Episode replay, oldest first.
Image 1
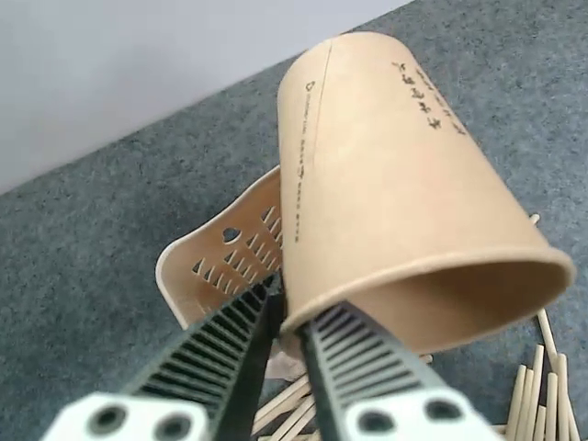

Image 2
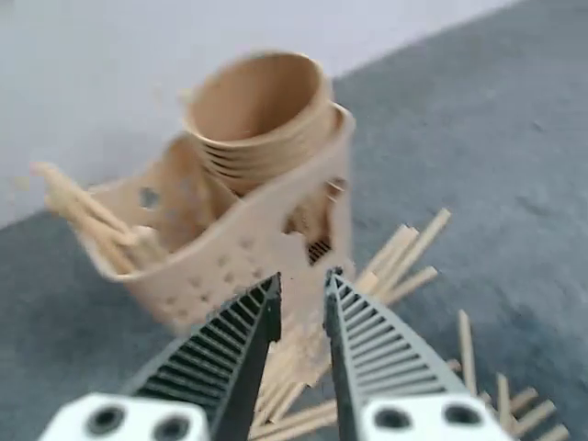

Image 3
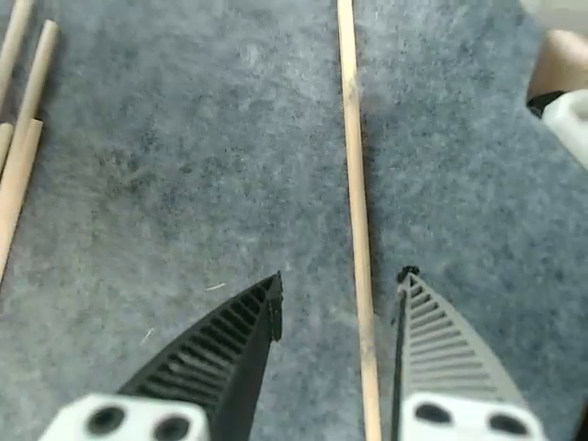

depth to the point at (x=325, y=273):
15.5 centimeters.
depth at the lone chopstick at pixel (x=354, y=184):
15.5 centimeters.
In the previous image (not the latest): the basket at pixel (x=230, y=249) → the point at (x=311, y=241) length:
8.0 centimeters.
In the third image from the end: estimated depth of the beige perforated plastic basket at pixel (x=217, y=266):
23.8 centimeters.
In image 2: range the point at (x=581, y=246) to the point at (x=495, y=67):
26.4 centimeters.
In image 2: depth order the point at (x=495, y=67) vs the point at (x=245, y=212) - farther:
The point at (x=495, y=67).
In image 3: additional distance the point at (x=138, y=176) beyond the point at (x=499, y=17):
2.3 centimeters.
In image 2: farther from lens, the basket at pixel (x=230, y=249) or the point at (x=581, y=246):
The point at (x=581, y=246).
